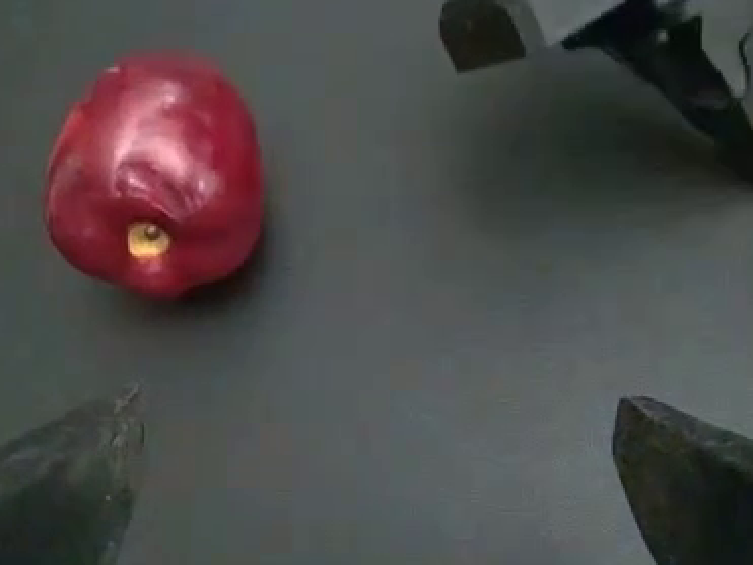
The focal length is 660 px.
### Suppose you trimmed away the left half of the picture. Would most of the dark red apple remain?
no

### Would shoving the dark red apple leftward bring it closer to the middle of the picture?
no

